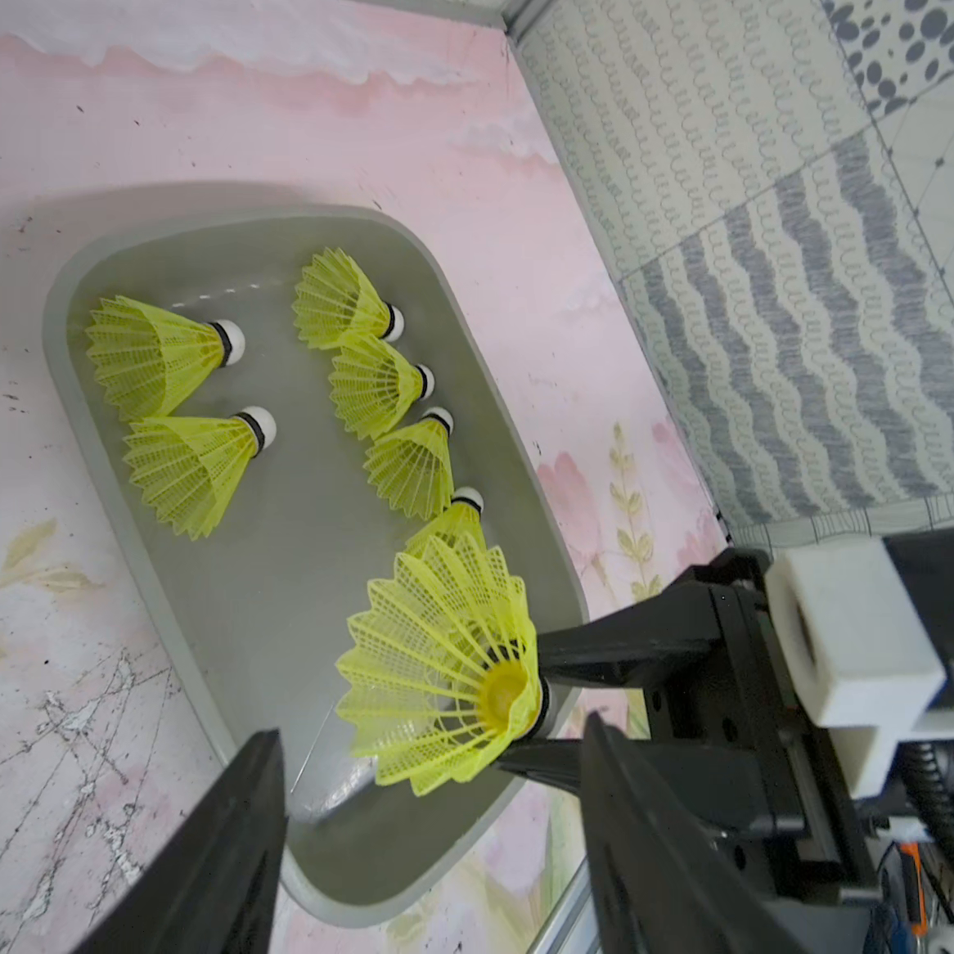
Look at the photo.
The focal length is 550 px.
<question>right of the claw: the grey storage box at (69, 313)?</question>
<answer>No</answer>
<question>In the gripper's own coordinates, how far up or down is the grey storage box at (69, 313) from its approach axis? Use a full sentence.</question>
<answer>In the gripper's frame, the vertical correction needed to align with the grey storage box at (69, 313) is 1.0 in up.</answer>
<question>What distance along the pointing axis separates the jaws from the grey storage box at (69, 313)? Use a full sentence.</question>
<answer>The grey storage box at (69, 313) lies ahead of the gripper tips, along the gripper axis, by 7.4 in.</answer>
